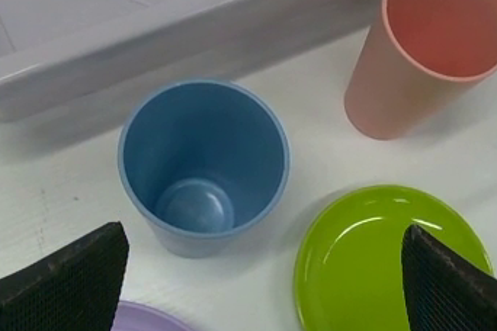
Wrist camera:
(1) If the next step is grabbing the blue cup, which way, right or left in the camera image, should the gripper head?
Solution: Left
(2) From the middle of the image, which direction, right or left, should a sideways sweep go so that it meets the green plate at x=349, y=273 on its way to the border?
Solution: Right
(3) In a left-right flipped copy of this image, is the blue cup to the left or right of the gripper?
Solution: Right
